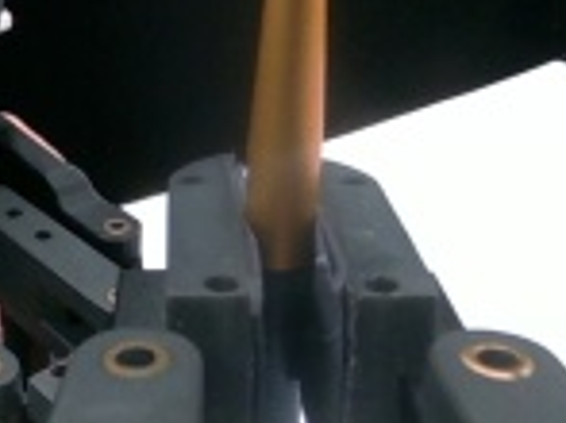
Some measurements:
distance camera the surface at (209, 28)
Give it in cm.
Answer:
about 124.7 cm
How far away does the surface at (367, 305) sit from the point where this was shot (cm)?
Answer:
about 7.6 cm
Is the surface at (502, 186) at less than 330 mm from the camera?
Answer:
no
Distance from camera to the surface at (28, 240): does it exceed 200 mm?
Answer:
no
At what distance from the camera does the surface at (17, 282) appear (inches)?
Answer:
about 6.4 in
